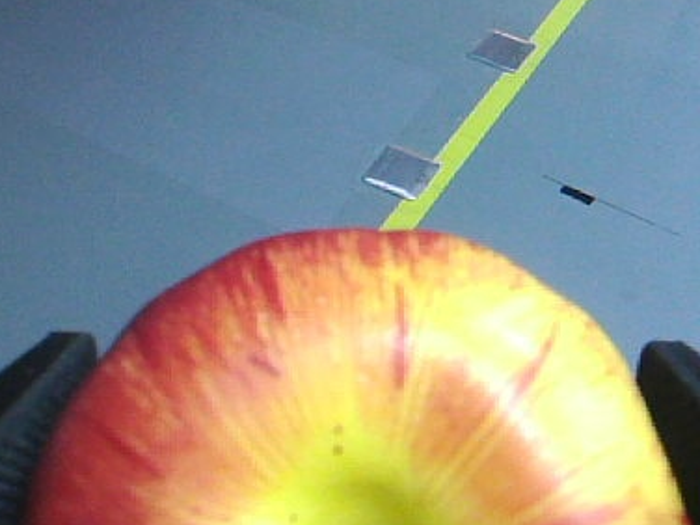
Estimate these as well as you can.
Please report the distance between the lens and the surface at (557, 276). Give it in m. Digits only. 1.600
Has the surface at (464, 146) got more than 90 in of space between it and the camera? no
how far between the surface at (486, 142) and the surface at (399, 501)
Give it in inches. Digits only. 69.5
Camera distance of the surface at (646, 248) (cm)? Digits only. 163.9
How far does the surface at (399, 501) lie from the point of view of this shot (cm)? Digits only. 9.6
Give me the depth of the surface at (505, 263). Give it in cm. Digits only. 10.9
